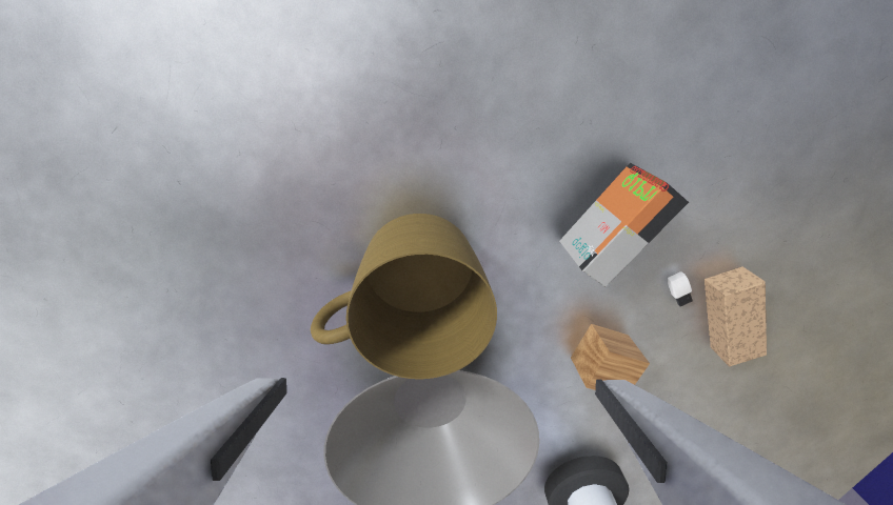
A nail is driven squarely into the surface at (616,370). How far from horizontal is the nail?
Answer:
90°
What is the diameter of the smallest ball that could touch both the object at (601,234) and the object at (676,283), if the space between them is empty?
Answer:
8.0cm
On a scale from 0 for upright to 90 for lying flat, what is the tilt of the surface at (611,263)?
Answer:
90°
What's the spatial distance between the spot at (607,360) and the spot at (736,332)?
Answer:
12.1cm
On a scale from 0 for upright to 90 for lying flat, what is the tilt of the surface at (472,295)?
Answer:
5°
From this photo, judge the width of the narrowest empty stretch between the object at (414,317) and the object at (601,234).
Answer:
6.8cm
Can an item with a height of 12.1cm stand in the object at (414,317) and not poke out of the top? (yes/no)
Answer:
No
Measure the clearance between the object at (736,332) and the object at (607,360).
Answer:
7.4cm
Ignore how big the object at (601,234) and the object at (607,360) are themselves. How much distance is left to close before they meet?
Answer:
7.3cm
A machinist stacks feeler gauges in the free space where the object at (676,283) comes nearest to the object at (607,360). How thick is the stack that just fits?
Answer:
5.1cm
